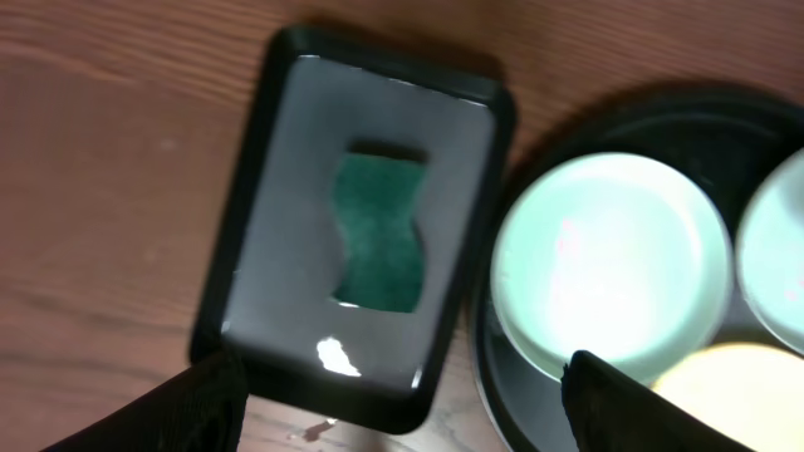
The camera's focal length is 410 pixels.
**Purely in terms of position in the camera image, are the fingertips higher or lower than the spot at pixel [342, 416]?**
higher

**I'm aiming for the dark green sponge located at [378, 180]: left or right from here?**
left

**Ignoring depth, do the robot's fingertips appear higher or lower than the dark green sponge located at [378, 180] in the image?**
lower

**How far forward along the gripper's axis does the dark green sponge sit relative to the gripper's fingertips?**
21.3 cm

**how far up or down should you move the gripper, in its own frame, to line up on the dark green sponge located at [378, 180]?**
down: 2.9 cm

